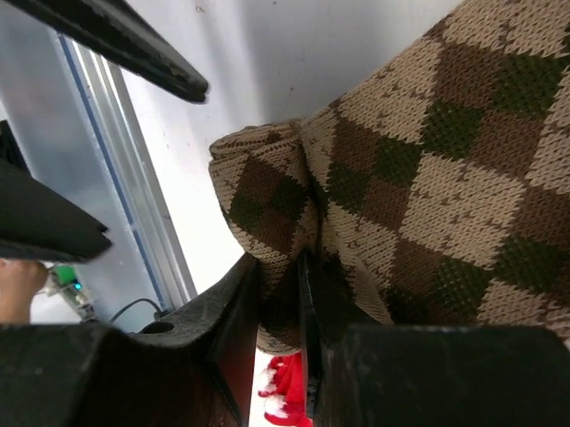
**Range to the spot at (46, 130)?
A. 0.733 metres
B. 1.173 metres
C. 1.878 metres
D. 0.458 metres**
D. 0.458 metres

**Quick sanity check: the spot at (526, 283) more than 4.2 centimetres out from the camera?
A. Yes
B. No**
A. Yes

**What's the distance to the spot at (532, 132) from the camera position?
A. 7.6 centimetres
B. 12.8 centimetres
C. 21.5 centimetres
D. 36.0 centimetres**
A. 7.6 centimetres

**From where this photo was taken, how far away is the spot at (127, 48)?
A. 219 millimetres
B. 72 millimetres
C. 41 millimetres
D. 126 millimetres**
B. 72 millimetres

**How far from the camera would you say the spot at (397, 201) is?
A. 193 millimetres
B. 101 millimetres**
B. 101 millimetres

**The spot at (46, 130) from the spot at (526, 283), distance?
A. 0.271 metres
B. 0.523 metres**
B. 0.523 metres

